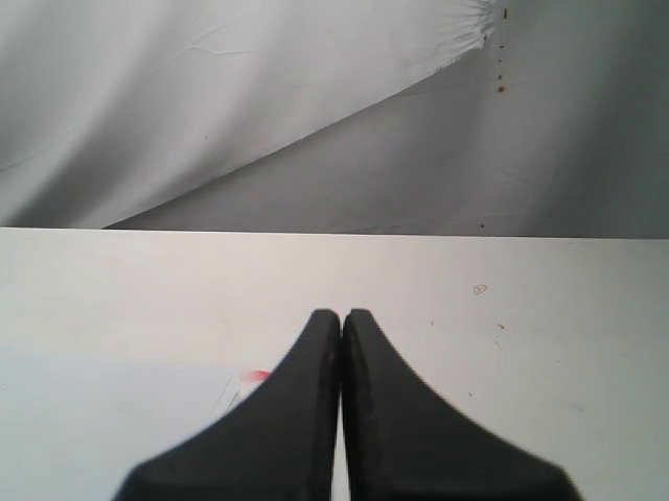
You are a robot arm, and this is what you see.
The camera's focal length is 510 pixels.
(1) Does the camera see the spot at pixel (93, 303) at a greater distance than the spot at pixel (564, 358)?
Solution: Yep
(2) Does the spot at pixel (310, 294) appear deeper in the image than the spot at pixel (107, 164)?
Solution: Nope
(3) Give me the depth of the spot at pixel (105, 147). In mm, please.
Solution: 1005 millimeters
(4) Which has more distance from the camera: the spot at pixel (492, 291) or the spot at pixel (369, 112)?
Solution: The spot at pixel (369, 112)
